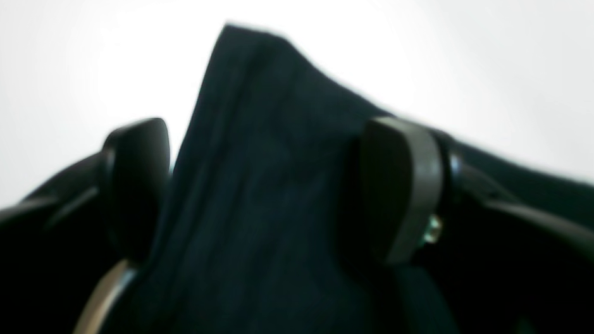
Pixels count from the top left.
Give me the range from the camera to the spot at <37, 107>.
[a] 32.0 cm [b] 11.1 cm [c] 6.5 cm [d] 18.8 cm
[b]
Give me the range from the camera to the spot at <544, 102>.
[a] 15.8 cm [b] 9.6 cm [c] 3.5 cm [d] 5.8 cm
[a]
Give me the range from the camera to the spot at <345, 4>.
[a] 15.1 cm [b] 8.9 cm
[a]
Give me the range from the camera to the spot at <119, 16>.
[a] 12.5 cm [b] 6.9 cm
[a]
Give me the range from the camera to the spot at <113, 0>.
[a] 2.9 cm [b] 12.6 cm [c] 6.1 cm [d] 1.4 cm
[b]
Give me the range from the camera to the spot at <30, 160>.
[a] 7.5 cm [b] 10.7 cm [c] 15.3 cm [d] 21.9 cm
[b]
